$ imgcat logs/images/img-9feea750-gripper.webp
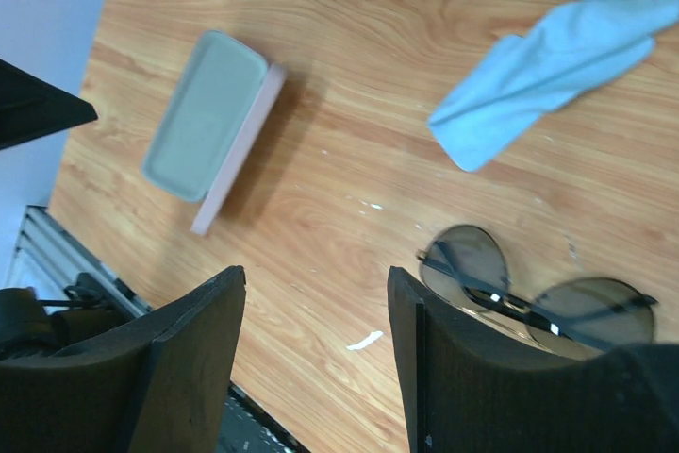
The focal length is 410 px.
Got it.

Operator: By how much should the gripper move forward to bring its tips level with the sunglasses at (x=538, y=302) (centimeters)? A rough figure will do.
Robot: 5cm
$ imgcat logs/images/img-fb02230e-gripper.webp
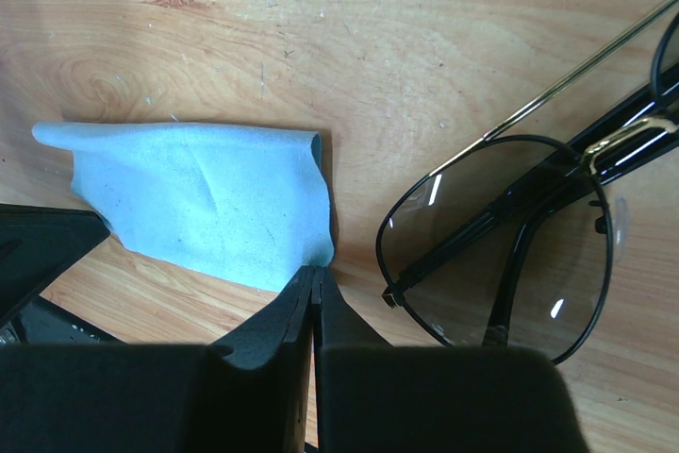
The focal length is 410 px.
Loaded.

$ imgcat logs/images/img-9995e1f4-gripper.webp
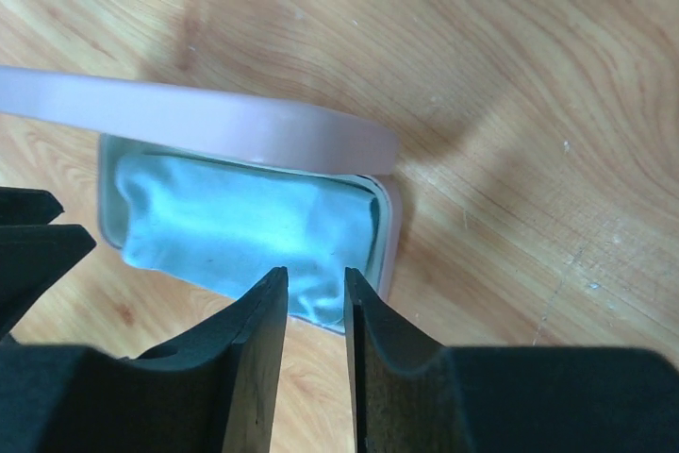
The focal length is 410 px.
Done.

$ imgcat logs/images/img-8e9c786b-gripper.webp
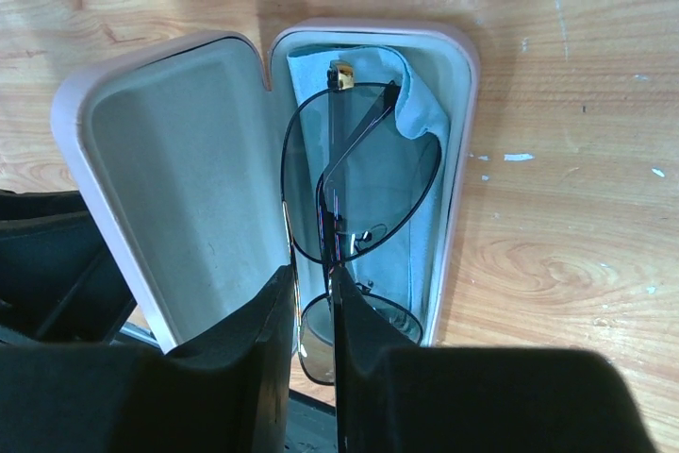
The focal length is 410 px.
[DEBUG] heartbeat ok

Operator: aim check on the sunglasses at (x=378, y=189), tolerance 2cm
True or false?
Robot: False
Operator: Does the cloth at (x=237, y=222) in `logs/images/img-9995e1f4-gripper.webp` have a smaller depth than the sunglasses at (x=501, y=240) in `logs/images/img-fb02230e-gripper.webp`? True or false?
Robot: False
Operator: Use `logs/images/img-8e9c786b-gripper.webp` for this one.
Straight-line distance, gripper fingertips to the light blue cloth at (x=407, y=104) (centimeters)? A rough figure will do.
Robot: 7cm
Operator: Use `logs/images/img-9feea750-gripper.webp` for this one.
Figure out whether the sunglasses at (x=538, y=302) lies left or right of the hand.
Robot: Right
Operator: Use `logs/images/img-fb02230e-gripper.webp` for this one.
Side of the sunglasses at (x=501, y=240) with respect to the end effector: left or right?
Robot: Right
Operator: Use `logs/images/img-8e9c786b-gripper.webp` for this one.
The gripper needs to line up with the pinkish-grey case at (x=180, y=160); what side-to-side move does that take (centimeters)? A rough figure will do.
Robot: Left by 4cm
